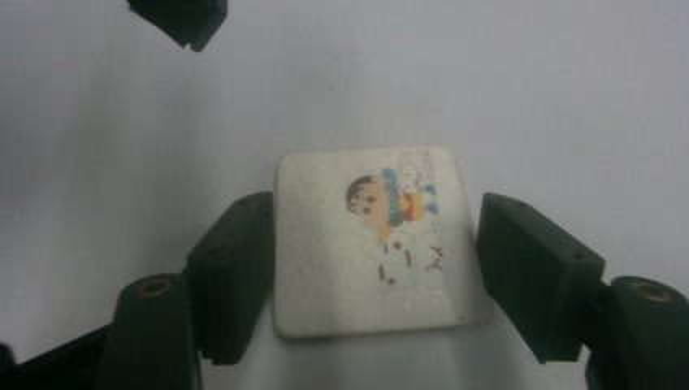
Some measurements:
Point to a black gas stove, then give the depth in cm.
not in view

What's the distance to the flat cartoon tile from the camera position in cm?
11.0

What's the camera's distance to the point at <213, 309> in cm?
6.6

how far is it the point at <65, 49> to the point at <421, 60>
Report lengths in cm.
15.7

